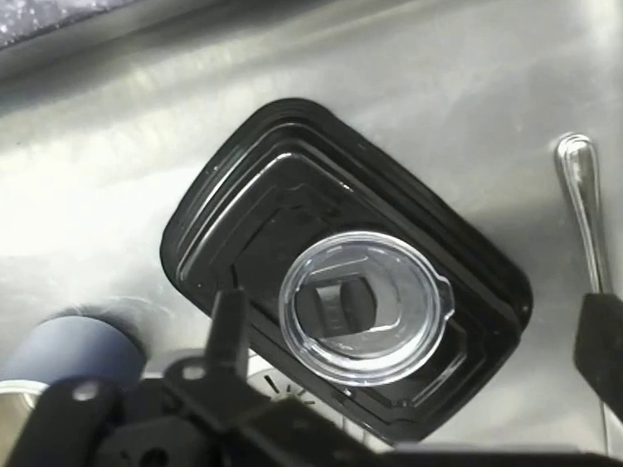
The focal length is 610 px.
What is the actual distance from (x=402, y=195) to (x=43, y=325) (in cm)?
24.5

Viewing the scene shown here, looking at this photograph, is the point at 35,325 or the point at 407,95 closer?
the point at 407,95

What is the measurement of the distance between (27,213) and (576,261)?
1.156 feet

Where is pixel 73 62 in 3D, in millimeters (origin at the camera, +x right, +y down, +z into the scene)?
(-139, -100, 354)

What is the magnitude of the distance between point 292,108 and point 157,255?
0.132 m

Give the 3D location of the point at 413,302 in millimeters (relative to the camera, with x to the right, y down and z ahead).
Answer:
(56, 38, 332)

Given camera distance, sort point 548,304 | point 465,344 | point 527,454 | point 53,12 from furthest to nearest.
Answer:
point 548,304 > point 465,344 > point 53,12 > point 527,454

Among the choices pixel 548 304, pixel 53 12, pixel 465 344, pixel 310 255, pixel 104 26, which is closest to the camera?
pixel 53 12

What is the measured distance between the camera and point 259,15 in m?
0.346

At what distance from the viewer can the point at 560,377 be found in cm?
41.6

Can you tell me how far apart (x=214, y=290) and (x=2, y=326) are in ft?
0.546

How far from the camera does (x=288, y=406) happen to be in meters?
0.096

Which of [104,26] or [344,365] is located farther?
[344,365]

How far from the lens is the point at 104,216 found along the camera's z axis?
1.274ft

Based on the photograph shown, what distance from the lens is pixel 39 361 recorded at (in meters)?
0.330

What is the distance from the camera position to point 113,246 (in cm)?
39.4

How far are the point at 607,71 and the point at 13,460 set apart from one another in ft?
1.159

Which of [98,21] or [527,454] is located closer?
[527,454]

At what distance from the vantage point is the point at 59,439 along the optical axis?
94 millimetres

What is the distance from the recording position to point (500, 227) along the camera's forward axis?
38.6 cm

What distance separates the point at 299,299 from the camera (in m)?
0.344

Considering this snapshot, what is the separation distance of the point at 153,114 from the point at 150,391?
0.281 m

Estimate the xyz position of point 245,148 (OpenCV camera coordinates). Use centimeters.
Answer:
(-3.8, -4.8, 34.7)
